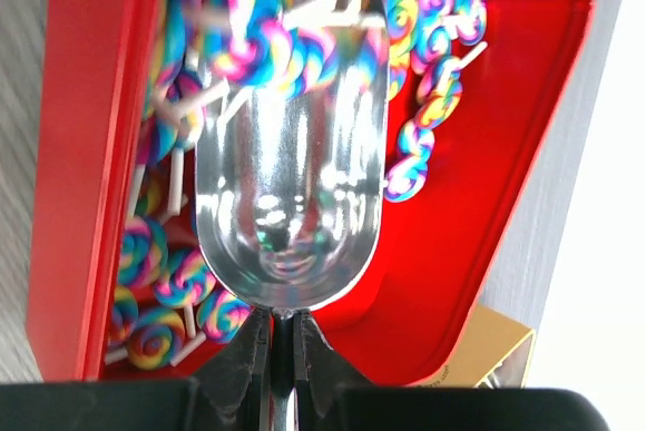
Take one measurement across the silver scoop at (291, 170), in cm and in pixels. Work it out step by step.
True size ≈ 5.8 cm
Endpoints: (196, 166), (383, 175)
Size in pixels = √((383 − 196)² + (175 − 166)²) = 187 px
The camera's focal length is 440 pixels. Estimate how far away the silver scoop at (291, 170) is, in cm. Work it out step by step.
Depth = focal length × true size ÷ size in pixels = 440 × 5.8 ÷ 187 = 13.6 cm
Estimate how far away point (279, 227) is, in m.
0.138
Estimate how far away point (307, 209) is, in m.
0.138
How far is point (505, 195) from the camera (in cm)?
19.6
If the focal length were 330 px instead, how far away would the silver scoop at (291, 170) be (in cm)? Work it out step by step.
Depth = focal length × true size ÷ size in pixels = 330 × 5.8 ÷ 187 = 10.2 cm
